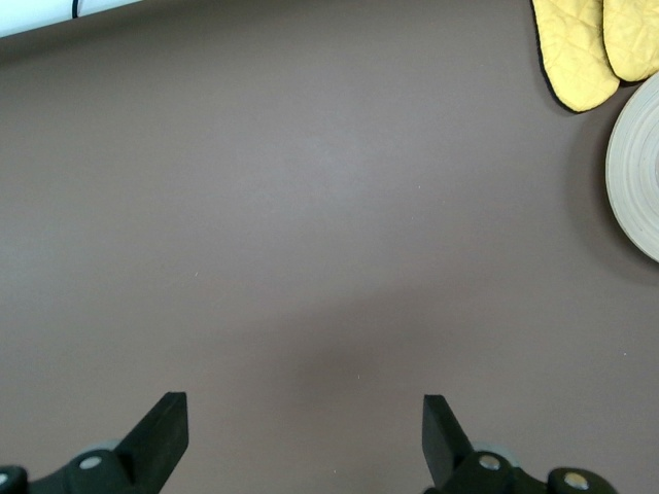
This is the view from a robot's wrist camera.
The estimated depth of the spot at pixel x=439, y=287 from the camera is 0.57 metres.
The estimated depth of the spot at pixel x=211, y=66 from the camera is 0.55 metres.
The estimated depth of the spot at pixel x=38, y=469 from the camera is 0.60 metres.
